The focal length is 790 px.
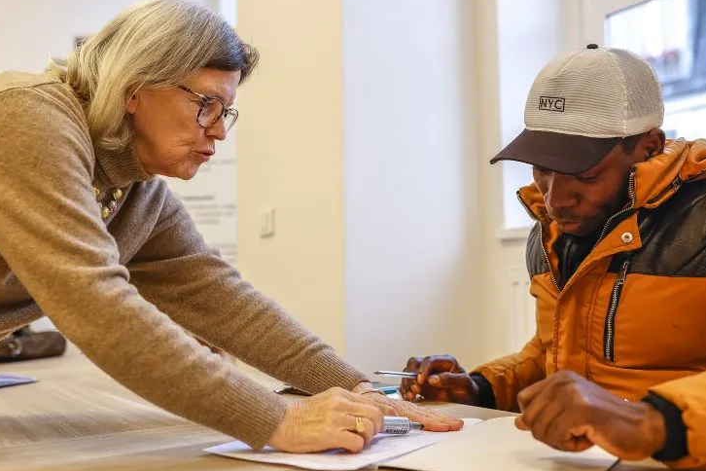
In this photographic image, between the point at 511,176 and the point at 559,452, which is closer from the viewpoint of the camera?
the point at 559,452

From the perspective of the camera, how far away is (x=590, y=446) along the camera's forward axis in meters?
0.78

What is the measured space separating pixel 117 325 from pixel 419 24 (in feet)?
7.29

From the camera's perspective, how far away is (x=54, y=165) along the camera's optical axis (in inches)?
37.1

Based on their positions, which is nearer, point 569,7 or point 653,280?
point 653,280

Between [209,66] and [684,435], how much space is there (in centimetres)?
81

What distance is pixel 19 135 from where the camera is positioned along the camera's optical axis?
0.95 meters

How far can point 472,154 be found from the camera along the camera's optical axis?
9.68ft

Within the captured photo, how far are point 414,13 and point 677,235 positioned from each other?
189cm

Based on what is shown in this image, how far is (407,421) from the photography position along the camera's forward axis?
1.02 m

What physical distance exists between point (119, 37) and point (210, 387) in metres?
0.55

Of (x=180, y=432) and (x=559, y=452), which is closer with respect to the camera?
(x=559, y=452)

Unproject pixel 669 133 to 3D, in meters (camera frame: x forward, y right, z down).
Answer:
(2.43, 0.97, -0.31)

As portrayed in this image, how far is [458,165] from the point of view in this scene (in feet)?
9.59

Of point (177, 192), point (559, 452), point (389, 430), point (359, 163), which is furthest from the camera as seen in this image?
point (177, 192)

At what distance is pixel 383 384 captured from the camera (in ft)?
5.10

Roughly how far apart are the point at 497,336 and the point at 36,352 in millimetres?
1581

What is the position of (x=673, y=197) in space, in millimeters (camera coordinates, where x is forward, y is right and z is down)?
(1190, 481, -58)

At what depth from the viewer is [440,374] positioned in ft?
4.52

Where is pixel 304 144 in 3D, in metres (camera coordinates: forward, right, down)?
(2.86, -0.17, -0.33)

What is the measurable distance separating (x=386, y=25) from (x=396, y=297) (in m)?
0.96

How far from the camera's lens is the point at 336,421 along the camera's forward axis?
3.00ft

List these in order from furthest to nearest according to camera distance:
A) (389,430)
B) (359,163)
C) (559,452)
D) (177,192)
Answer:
1. (177,192)
2. (359,163)
3. (389,430)
4. (559,452)
